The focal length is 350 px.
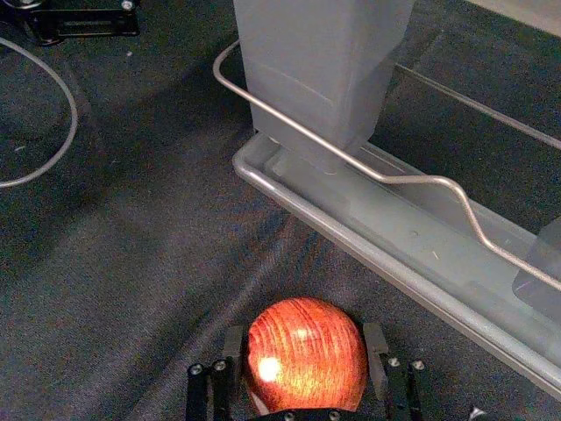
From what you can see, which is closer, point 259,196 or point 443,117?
point 259,196

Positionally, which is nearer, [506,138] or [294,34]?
[294,34]

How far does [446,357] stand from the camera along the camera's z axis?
18.3cm

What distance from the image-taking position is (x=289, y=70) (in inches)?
5.62

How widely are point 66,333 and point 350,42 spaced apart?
0.208 m

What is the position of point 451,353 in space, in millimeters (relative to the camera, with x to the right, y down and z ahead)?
(92, 76, 184)

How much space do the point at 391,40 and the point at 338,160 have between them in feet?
0.191

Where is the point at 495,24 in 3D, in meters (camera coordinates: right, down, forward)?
(0.196, -0.169, 0.310)

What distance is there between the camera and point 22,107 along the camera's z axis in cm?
26.7

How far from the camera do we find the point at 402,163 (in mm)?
222

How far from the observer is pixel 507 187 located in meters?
0.230

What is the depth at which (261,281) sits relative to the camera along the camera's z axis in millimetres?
205

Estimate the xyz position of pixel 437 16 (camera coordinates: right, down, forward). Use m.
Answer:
(0.147, -0.181, 0.317)

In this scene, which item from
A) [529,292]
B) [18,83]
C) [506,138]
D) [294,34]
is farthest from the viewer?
[18,83]

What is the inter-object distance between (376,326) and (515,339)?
0.223 ft

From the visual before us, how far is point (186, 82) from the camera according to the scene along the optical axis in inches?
10.95

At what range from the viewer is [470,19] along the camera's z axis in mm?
314

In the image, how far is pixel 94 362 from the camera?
0.187 meters

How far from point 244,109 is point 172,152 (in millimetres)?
65

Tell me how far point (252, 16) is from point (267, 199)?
0.116 m

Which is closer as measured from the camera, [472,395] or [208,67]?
[472,395]

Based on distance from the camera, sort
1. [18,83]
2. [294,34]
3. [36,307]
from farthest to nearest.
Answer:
[18,83]
[36,307]
[294,34]

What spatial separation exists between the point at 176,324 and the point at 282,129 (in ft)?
0.408
